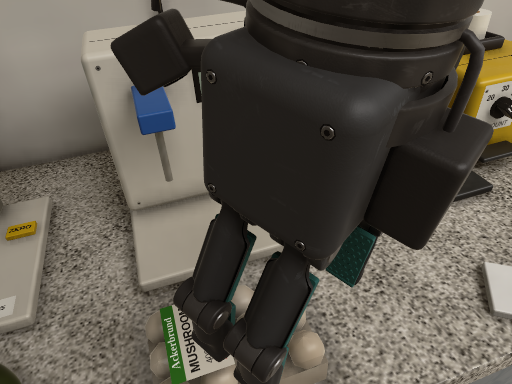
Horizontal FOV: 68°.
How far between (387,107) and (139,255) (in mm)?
492

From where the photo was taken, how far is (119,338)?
0.449 meters

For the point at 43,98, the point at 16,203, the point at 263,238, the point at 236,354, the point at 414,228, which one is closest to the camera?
the point at 414,228

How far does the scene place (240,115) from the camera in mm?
105

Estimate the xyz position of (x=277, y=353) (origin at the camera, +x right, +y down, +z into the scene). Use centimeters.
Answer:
(0.8, 6.2, 14.5)

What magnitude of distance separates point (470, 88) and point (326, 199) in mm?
49

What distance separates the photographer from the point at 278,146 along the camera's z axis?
102mm

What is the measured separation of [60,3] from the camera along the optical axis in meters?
0.641

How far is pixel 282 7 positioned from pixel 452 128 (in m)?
0.059

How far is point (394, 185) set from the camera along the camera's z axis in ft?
0.373

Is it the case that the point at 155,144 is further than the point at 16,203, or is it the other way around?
the point at 16,203

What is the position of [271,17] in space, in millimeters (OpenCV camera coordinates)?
(4, -44, 95)

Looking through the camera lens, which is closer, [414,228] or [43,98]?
[414,228]

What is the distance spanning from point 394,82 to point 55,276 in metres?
0.560

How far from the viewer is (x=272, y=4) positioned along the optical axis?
9.4cm

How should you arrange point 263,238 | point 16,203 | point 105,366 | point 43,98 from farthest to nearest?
point 43,98 > point 16,203 > point 263,238 > point 105,366

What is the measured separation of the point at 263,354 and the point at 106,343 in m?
0.368

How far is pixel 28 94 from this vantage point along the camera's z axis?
2.309ft

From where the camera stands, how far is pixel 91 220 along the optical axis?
62.5 cm

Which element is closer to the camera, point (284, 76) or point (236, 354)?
point (284, 76)

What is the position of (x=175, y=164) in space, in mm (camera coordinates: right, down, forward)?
(-123, -42, 577)

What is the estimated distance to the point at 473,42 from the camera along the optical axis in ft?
0.311
